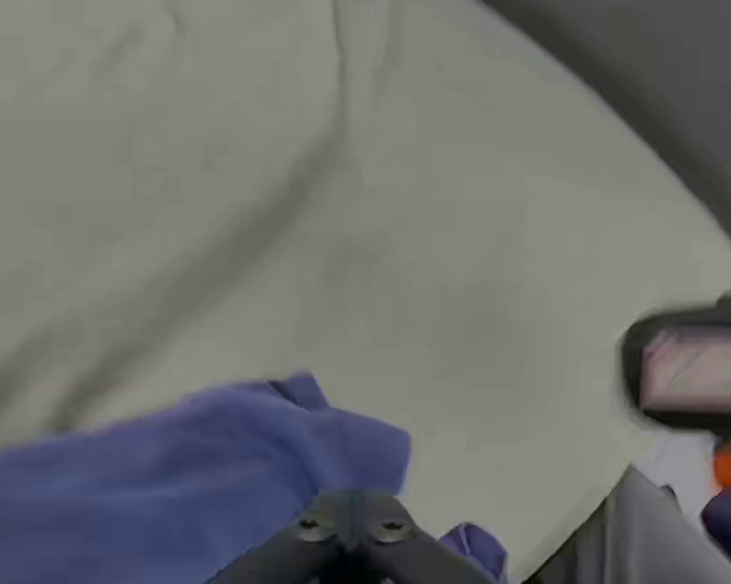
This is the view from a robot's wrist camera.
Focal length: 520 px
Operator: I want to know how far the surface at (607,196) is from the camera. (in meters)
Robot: 0.541m
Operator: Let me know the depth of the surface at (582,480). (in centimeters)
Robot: 28.3cm
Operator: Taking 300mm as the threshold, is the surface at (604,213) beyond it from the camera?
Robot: Yes
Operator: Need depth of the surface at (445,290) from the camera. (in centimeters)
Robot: 32.7cm
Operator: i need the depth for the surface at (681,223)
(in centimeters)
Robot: 62.2cm
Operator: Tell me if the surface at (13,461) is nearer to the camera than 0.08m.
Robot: No
